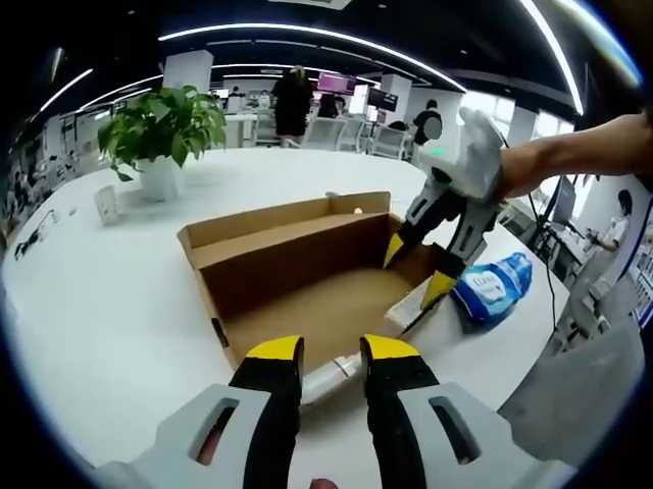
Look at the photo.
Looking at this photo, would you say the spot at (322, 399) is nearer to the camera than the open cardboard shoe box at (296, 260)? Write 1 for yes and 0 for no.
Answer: 1
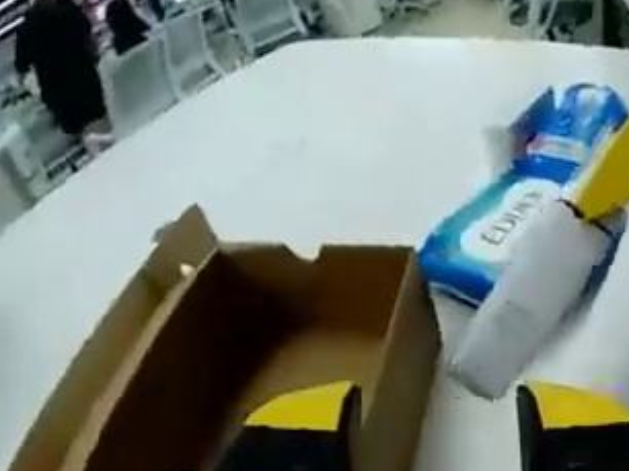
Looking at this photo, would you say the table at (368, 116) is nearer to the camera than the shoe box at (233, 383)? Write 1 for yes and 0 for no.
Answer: 0
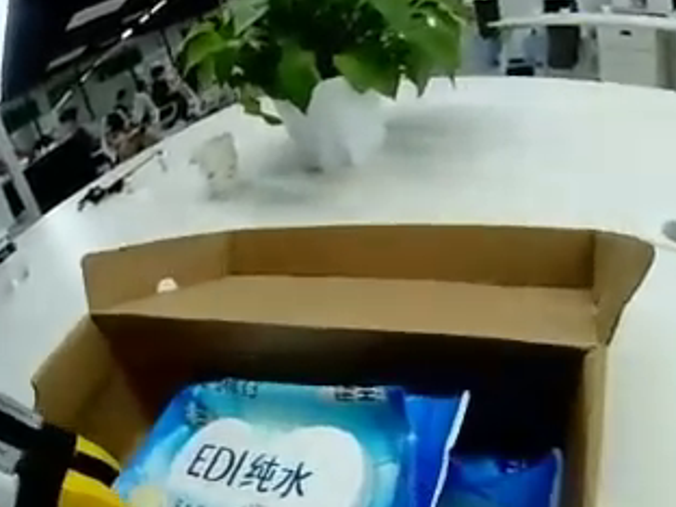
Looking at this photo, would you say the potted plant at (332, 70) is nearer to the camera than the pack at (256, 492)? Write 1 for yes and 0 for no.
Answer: 0
